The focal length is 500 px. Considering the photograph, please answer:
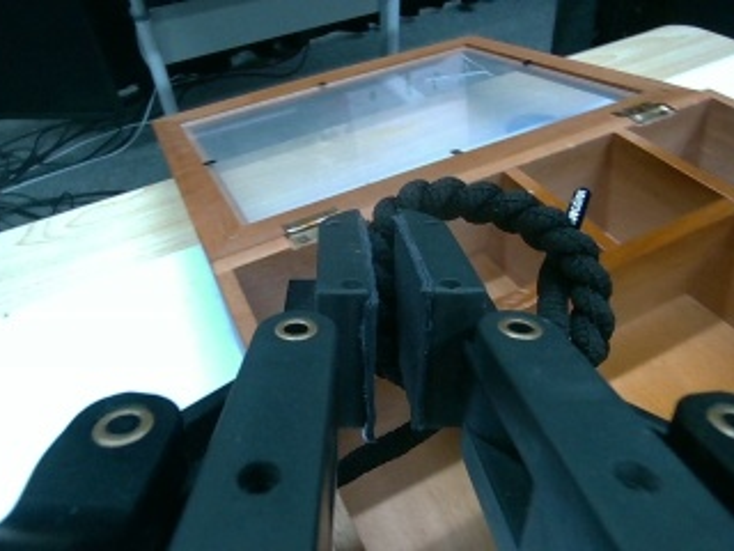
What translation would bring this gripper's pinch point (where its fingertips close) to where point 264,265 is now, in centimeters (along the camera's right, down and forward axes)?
(-4.3, -0.6, 7.4)

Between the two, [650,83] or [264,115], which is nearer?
[650,83]

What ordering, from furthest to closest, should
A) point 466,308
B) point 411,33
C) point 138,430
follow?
point 411,33
point 466,308
point 138,430

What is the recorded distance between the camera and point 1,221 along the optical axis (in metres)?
1.324

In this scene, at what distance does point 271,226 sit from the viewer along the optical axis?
199 millimetres

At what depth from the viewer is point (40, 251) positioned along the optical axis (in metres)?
0.292

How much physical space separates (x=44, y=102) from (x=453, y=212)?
5.675ft

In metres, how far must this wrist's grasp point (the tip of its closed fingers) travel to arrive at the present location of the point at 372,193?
0.105

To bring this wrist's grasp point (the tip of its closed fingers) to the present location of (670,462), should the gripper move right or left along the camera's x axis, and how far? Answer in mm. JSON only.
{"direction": "right", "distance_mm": 28}

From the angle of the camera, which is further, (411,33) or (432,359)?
(411,33)

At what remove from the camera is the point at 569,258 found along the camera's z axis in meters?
0.116

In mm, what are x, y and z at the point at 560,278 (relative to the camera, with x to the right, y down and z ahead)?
(45, 1, 118)

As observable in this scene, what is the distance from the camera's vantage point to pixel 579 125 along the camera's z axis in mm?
241

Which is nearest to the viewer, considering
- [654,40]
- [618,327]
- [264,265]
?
[264,265]

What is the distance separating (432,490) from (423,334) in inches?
4.30

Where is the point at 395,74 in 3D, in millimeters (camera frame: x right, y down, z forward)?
(20, -144, 357)

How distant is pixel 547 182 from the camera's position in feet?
0.760

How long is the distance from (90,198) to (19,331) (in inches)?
53.00

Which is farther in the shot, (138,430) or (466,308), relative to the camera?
(466,308)

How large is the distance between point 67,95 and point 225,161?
149.0 cm

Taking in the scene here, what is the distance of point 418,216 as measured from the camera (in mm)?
109

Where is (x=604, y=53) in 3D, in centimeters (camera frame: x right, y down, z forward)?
(21.3, -19.9, 45.5)

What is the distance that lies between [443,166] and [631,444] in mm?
180

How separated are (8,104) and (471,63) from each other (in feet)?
5.431

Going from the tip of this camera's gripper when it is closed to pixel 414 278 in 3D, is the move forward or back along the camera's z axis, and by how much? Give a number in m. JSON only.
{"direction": "back", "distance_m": 0.023}

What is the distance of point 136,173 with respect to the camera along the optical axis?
1495mm

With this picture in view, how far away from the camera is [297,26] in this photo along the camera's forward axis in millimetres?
1547
